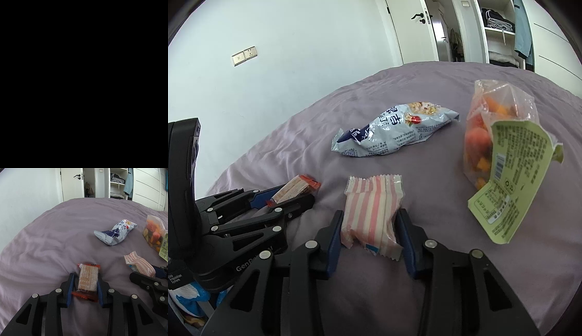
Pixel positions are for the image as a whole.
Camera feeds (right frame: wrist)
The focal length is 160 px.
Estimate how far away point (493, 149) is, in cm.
7.2
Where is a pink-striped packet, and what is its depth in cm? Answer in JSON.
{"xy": [371, 214], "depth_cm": 9.7}
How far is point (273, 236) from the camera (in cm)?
8.7
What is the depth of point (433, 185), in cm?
11.2
